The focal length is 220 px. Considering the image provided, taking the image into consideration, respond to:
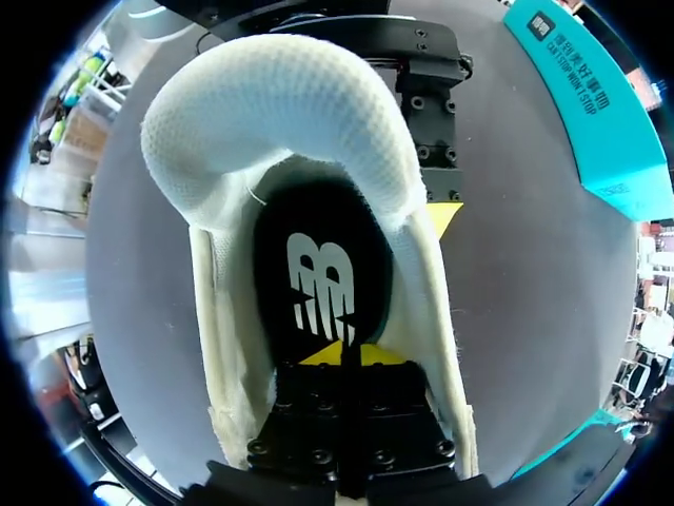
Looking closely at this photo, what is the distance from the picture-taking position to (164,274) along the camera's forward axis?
133 millimetres

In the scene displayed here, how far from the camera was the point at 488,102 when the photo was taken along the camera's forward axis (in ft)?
0.445

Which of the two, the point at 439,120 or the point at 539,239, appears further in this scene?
the point at 539,239

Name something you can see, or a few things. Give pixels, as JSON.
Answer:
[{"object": "black insole", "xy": [317, 237]}]

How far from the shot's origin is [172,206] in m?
0.133

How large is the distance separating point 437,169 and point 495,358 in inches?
6.05

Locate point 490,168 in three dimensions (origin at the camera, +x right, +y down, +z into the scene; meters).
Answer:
(0.106, -0.070, 0.136)

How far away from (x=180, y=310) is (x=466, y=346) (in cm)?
21.8

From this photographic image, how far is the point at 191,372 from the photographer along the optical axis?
0.134 m

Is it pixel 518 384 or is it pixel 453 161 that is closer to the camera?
pixel 453 161

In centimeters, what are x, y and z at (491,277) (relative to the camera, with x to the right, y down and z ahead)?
(10.0, 1.3, 13.6)

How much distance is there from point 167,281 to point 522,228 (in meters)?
0.287

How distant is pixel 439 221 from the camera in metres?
0.080

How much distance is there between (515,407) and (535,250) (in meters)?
0.155

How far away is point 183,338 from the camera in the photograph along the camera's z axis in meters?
0.134

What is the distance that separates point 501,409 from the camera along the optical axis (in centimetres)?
13.7

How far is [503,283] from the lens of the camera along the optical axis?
0.136m
